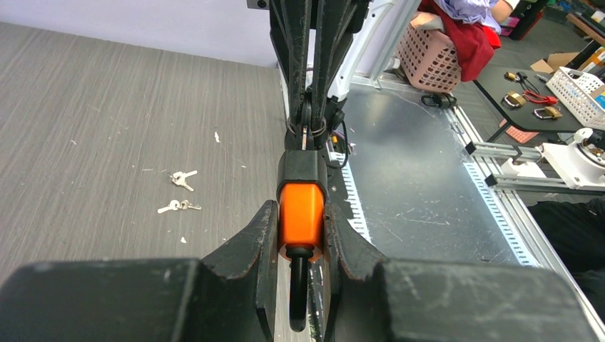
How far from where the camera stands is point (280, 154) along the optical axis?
65.6 centimetres

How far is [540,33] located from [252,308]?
19.113 feet

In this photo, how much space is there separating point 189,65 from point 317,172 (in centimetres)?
73.8

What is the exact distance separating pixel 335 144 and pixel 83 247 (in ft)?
1.683

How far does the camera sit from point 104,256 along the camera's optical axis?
1.442 ft

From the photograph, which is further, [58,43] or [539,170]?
[539,170]

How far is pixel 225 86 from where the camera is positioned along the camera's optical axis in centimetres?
74.4

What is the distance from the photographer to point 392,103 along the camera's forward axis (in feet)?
2.920

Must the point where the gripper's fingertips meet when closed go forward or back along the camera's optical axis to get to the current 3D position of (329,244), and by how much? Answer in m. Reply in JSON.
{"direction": "back", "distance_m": 0.057}

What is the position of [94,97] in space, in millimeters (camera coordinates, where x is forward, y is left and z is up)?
(615, 418, 151)

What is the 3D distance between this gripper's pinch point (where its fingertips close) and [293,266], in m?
0.035

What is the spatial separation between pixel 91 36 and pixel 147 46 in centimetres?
12.5

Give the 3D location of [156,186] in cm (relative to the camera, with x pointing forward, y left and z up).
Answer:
(53.0, 25.1, -2.3)

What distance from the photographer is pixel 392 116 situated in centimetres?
84.9

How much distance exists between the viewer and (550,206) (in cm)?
96.4

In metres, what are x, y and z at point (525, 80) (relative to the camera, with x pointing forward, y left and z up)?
(1.309, -0.958, 0.399)

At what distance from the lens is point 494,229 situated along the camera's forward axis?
0.682 metres

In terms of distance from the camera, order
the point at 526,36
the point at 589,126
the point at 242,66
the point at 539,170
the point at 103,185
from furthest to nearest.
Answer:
the point at 526,36 > the point at 589,126 > the point at 539,170 > the point at 242,66 > the point at 103,185

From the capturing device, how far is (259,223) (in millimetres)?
110

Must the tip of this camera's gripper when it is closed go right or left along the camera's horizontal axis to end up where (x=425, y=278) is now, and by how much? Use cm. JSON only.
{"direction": "right", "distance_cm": 1.6}

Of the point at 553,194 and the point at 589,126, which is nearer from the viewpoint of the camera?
the point at 553,194

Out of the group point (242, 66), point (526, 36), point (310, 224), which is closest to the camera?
point (310, 224)

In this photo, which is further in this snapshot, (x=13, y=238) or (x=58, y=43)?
(x=58, y=43)

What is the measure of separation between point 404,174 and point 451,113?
0.366m

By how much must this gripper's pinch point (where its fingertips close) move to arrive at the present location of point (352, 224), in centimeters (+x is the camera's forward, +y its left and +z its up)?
(44.1, -9.9, -8.0)

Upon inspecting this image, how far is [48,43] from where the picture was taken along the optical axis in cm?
67.6

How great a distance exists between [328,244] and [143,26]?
0.843m
